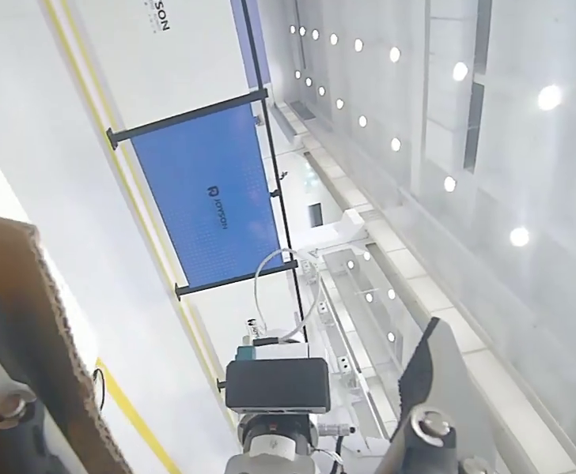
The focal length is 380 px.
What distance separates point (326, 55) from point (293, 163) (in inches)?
74.26

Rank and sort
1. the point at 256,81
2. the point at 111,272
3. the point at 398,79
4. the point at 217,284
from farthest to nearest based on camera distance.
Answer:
the point at 398,79 → the point at 217,284 → the point at 256,81 → the point at 111,272

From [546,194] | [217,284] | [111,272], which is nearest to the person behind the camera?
[111,272]

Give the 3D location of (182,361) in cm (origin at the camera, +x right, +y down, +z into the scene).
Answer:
(-90.5, 106.8, 309.3)

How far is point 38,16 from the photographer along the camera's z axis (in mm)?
2177

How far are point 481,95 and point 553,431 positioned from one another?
444.7cm

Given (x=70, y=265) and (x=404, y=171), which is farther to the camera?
(x=404, y=171)

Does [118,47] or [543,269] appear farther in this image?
[543,269]

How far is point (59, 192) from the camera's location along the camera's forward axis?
6.226 feet

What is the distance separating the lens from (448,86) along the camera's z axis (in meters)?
5.555

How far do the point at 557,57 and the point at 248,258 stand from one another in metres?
3.663

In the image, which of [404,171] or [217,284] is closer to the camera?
[217,284]

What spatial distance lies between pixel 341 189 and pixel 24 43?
602.2 centimetres

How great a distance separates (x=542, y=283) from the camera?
16.538ft

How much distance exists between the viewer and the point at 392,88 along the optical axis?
645.3 cm

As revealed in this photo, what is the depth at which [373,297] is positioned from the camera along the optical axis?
23.160ft

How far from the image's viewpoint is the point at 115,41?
239.8 cm

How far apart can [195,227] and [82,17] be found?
63.28 inches

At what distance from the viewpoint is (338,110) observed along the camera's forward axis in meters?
7.408

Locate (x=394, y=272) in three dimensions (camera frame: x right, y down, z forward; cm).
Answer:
(187.0, 65.1, 700.9)

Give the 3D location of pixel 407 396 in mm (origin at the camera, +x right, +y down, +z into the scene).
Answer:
(32, 43, 101)

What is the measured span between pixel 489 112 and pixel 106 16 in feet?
14.568

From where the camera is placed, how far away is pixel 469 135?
17.943ft
